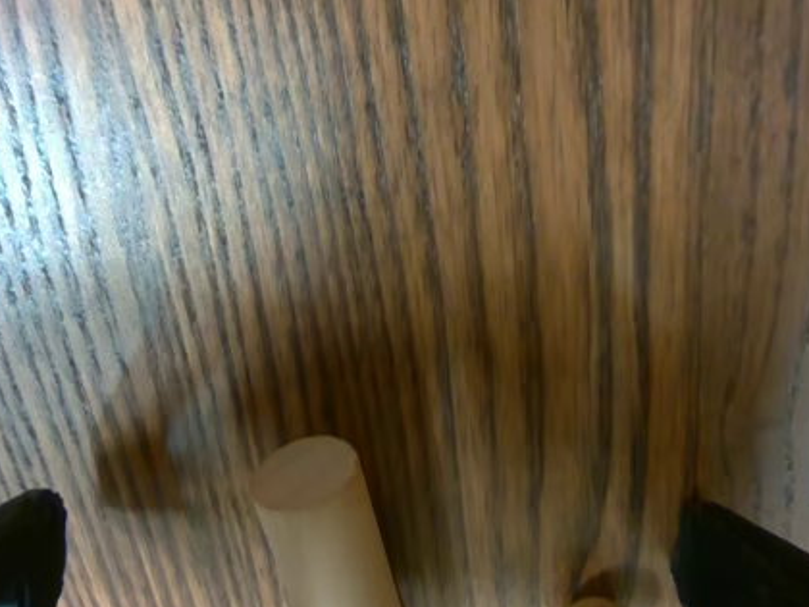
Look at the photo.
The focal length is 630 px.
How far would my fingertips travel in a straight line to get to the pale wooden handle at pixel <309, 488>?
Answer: roughly 1.7cm
